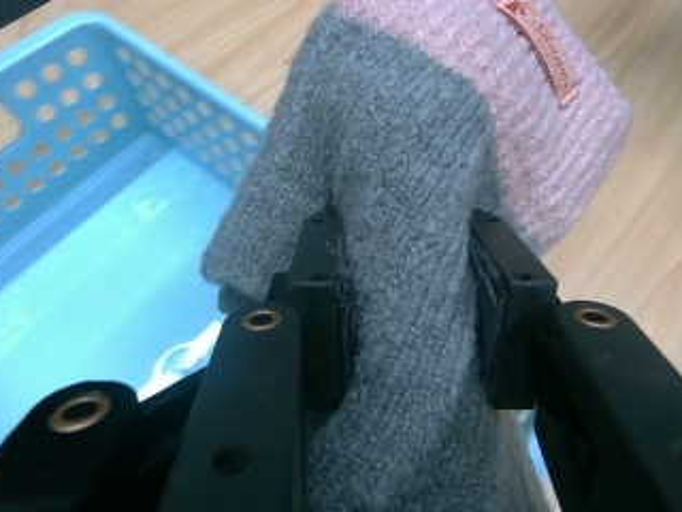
**Depth to the point at (523, 378), please.**
Its depth is about 8.2 centimeters.

**How far is the grey-and-pink sock at pixel (418, 203) from where the picture was taken?**
9.4 centimeters or so.

**Distance from camera: which is greater, the point at (195, 348) or the point at (244, 84)?**
That would be the point at (244, 84).

**The point at (96, 389) — depth?**
The point at (96, 389) sits about 6.6 centimeters away.

**What's the depth to the point at (636, 167)?**
Estimated at 30.3 centimeters.

**How far away from the viewer does the point at (297, 272) sit?**
8.3 centimeters, roughly.

**what depth is the point at (418, 24) at**
Roughly 10.2 centimeters.

**What is the direct line distance between the grey-and-pink sock at pixel (418, 203) and the point at (297, 272)?**
2.9 centimeters

